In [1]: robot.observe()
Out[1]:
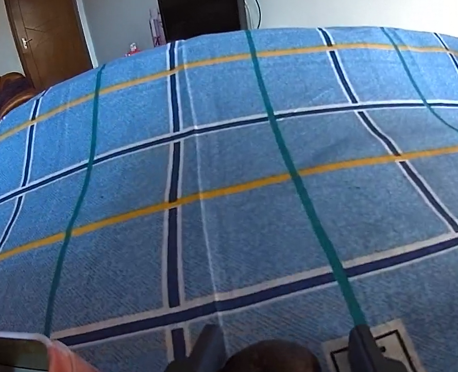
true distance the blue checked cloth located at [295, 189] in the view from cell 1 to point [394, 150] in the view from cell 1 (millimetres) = 86
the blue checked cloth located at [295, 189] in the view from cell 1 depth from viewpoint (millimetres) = 186
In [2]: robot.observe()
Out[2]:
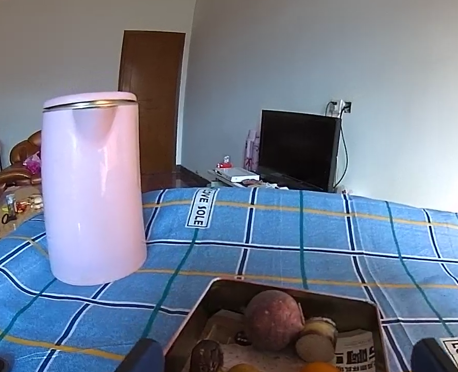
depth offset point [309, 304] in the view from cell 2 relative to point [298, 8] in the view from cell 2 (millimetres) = -1872
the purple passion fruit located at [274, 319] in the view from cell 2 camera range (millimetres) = 224
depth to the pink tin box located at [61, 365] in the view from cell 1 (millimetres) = 78
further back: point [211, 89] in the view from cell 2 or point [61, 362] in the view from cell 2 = point [211, 89] in the view from cell 2
